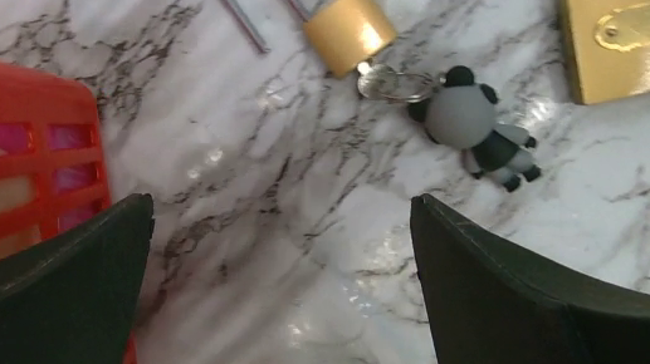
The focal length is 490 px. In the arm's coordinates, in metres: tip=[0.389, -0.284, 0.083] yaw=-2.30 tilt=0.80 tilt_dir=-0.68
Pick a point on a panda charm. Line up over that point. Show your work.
Panda charm: pixel (458, 118)
Where the gripper would land: (294, 176)
Gap right in the picture ≈ 0.063 m
Gap up in the picture ≈ 0.025 m
Picture right, in the arm's axes = (cos(yaw), sin(yaw)) = (cos(-2.30), sin(-2.30)) = (-0.666, -0.746)
Picture up, in the arm's axes = (-sin(yaw), cos(yaw)) = (0.746, -0.666)
Move = gap right × picture right + gap up × picture up = 0.063 × (-0.666, -0.746) + 0.025 × (0.746, -0.666) = (-0.023, -0.064) m
Target = tip + move = (0.389, -0.284) + (-0.023, -0.064) = (0.366, -0.348) m
Distance to move = √((-0.023)² + (-0.064)²) = 0.068 m
Already lined up (within 0.02 m)? 0.068 ≥ 0.02, so no
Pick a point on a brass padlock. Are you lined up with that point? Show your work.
Brass padlock: pixel (631, 13)
Where the gripper would land: (294, 176)
Gap right in the picture ≈ 0.128 m
Gap up in the picture ≈ 0.064 m
Picture right, in the arm's axes = (cos(yaw), sin(yaw)) = (cos(-2.30), sin(-2.30)) = (-0.666, -0.746)
Picture up, in the arm's axes = (-sin(yaw), cos(yaw)) = (0.746, -0.666)
Move = gap right × picture right + gap up × picture up = 0.128 × (-0.666, -0.746) + 0.064 × (0.746, -0.666) = (-0.038, -0.138) m
Target = tip + move = (0.389, -0.284) + (-0.038, -0.138) = (0.351, -0.422) m
Distance to move = √((-0.038)² + (-0.138)²) = 0.143 m
Lined up (within 0.02 m)? 0.143 ≥ 0.02, so no
